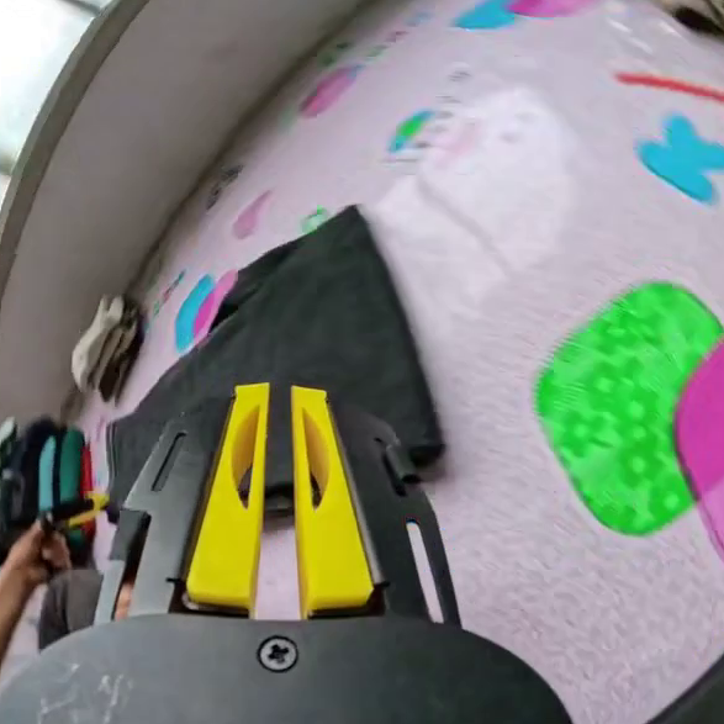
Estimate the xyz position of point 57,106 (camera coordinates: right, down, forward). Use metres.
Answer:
(-0.891, -0.855, 0.639)

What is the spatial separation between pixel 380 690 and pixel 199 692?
26 mm

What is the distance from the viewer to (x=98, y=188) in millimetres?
893

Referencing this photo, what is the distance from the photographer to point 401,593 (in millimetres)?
58

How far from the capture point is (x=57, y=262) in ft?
3.131

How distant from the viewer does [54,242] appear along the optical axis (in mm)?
917

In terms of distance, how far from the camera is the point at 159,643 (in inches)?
1.39

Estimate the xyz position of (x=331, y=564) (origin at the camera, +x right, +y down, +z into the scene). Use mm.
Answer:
(-5, 40, 62)

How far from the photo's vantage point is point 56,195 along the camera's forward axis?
822 mm

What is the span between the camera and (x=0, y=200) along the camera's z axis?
2.320 ft

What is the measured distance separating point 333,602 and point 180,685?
0.103 ft

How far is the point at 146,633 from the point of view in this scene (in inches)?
1.41

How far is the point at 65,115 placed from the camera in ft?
2.217

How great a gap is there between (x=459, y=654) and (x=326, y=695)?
2.2 cm

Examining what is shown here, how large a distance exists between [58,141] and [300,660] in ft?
4.610

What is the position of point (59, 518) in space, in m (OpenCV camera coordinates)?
(-0.493, 0.264, 0.394)
